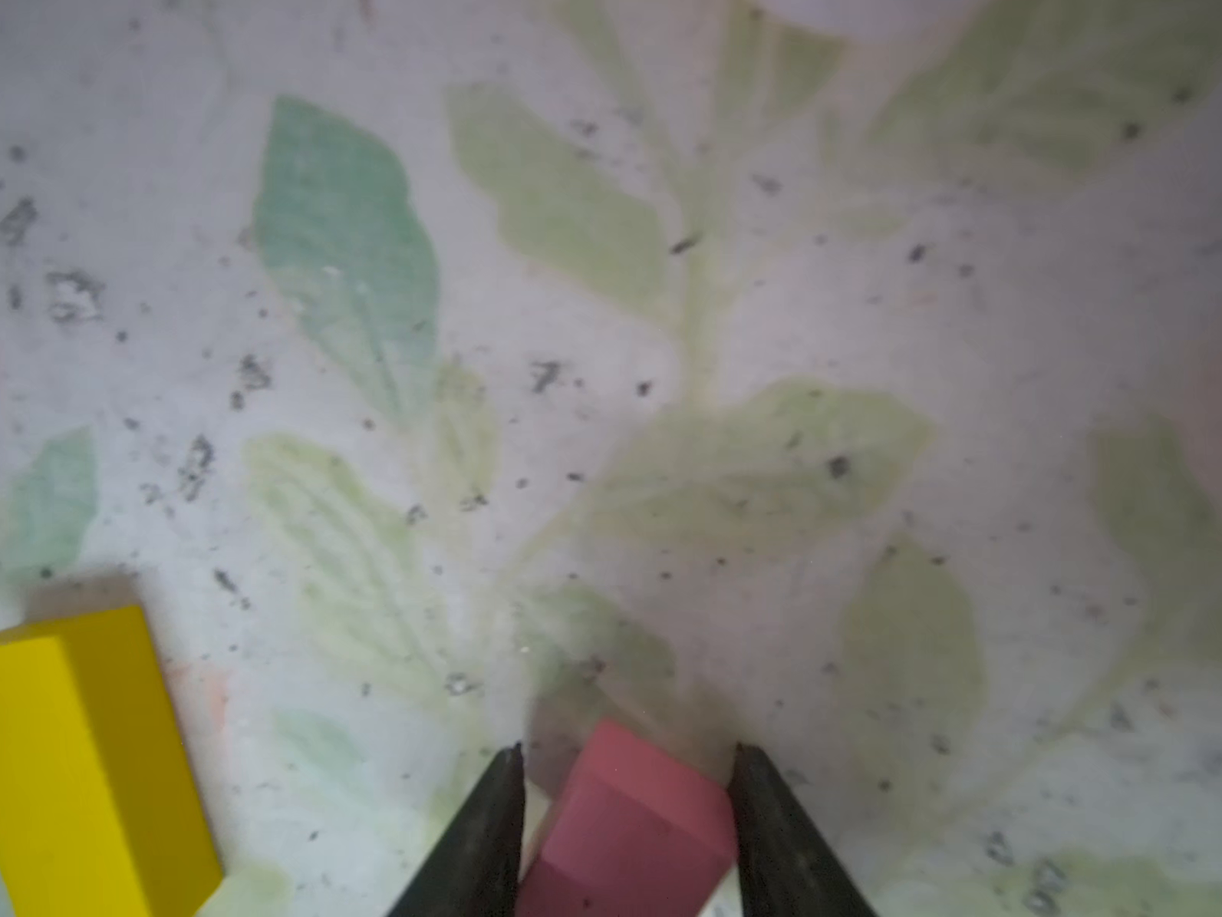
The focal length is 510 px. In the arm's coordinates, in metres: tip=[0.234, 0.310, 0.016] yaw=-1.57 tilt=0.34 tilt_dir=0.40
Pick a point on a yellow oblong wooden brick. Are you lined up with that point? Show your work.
Yellow oblong wooden brick: at (57, 710)
Spot straight below the gripper: (624, 776)
Error right in the image ≈ -0.101 m
Error up in the image ≈ 0.013 m
Image right, in the arm's axes = (cos(yaw), sin(yaw)) = (cos(-1.57), sin(-1.57)) = (0.001, -1.000)
Image up, in the arm's axes = (-sin(yaw), cos(yaw)) = (1.000, 0.001)
Move = error right × image right + error up × image up = -0.101 × (0.001, -1.000) + 0.013 × (1.000, 0.001) = (0.013, 0.101) m
Target = tip + move = (0.234, 0.310) + (0.013, 0.101) = (0.247, 0.411) m
Distance to move = √(0.013² + 0.101²) = 0.102 m
Lined up (within 0.02 m)? 0.102 ≥ 0.02, so no
